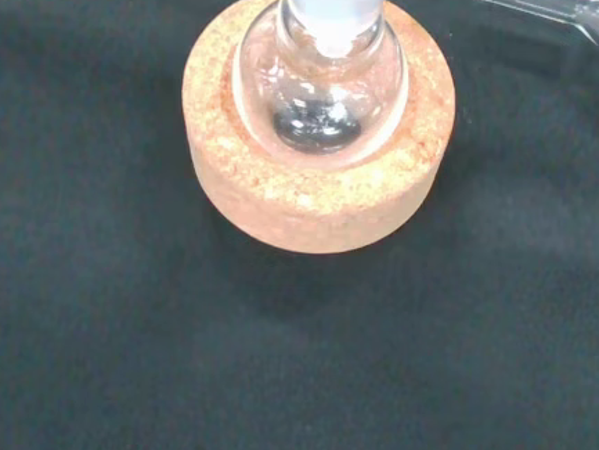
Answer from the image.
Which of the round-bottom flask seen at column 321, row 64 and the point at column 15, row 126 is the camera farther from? the point at column 15, row 126
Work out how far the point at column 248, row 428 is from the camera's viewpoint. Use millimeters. ~230 mm
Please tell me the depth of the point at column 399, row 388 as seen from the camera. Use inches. ~9.3 in
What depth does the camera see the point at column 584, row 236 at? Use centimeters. ~26.0 cm
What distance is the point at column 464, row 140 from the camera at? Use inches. ~10.8 in
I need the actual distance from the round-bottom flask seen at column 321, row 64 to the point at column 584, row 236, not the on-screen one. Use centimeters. ~10.2 cm
